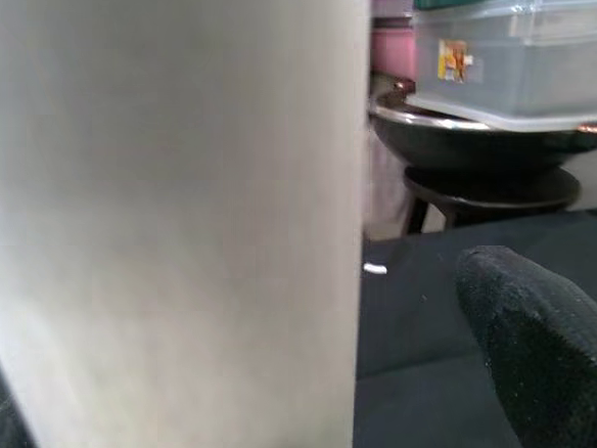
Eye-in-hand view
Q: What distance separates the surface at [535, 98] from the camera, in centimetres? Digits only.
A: 48.5
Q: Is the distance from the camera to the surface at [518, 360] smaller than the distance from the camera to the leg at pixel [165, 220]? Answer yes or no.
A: No.
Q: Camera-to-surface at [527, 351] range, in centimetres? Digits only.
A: 7.0
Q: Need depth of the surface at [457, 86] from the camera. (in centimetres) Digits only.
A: 59.5
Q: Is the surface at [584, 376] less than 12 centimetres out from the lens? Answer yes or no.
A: Yes.
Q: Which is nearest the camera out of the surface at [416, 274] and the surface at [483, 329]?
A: surface at [483, 329]
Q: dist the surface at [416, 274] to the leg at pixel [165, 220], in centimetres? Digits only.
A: 35.7
